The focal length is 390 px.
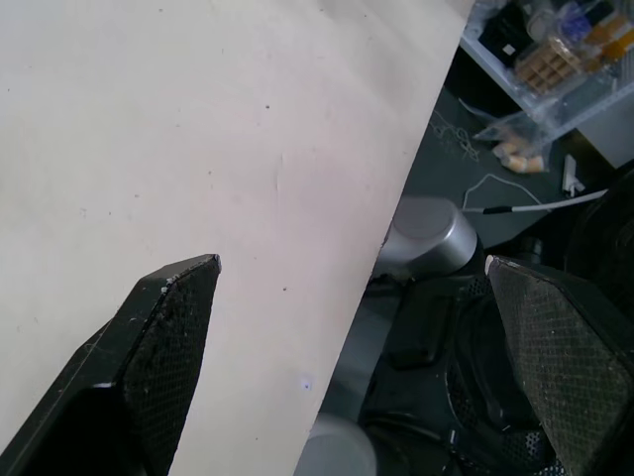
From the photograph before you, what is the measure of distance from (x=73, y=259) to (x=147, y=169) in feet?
0.13

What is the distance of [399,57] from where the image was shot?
0.24 meters

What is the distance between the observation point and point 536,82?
123.5cm

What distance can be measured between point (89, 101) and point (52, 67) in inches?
0.64

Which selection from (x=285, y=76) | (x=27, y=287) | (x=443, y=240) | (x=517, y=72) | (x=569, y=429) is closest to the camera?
(x=569, y=429)

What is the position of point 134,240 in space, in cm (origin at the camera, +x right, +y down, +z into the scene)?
(-5.8, 0.0, 12.4)

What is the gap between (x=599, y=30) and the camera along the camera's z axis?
115.3cm

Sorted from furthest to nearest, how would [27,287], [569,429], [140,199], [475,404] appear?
[475,404]
[140,199]
[27,287]
[569,429]

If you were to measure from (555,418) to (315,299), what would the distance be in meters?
0.09

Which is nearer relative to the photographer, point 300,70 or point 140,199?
point 140,199

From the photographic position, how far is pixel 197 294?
0.08m

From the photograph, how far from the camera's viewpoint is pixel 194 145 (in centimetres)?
14.8

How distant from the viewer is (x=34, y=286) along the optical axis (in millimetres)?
107

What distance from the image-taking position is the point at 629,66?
3.863 feet

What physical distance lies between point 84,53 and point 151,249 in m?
0.08

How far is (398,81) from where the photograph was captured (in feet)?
0.75

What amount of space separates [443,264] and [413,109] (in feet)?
0.57

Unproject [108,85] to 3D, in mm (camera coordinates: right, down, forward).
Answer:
(-75, -56, 139)

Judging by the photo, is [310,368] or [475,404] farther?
[475,404]

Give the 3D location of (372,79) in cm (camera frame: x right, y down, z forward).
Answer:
(3.1, -8.9, 21.8)

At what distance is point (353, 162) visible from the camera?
0.612ft

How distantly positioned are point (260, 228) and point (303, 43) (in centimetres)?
11.1

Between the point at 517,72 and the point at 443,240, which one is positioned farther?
the point at 517,72
